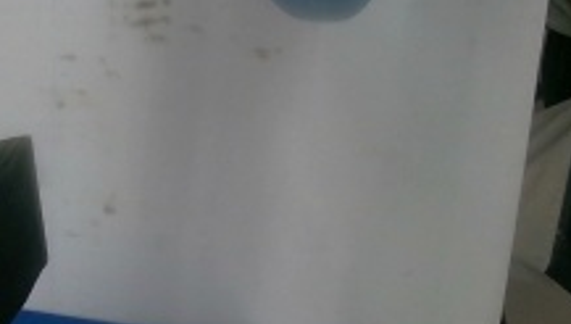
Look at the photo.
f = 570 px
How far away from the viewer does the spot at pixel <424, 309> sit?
It's 37.3 cm away.
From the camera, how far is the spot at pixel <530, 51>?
Looks like 34.3 cm.
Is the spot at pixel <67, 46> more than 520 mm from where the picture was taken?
no
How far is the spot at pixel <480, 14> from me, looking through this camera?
About 34.1 cm.
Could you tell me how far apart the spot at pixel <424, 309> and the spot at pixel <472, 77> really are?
It comes to 14.8 cm.
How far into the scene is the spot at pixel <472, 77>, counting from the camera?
I'd say 34.7 cm.
